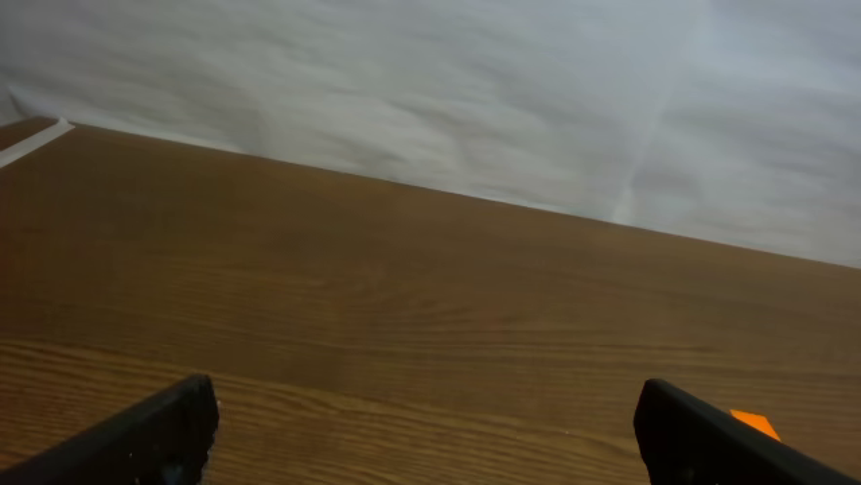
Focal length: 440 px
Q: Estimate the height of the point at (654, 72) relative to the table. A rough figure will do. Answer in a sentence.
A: Its height is 8 inches.
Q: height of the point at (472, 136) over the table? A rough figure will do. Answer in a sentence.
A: It's 3 inches up.
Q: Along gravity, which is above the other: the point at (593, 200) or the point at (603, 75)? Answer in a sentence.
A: It's the point at (603, 75).
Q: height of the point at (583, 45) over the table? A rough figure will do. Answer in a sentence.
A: It's 9 inches up.
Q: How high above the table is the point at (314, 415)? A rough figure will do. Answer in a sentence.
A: It's 0 inches up.
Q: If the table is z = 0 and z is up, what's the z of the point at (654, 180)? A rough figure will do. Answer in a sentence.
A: It's 3 inches up.
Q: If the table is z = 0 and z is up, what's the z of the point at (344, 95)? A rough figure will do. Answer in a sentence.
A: Its height is 4 inches.
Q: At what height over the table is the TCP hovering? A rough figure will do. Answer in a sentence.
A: The tips are 7 inches up.
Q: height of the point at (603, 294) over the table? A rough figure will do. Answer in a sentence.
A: Its height is 0 inches.
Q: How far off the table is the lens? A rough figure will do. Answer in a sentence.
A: It's 10 inches up.
